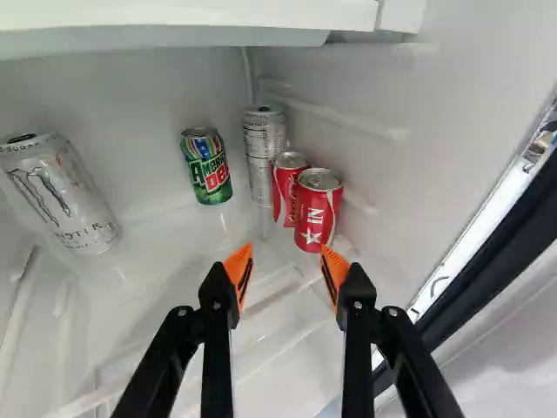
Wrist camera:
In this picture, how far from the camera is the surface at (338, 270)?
Around 155 millimeters.
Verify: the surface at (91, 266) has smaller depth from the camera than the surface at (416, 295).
No
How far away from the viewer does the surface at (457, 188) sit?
The depth is 164 millimeters.
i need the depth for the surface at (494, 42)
Around 118 millimeters.
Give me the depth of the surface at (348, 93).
It's about 214 millimeters away.
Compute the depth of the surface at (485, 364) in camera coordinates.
157 millimeters.
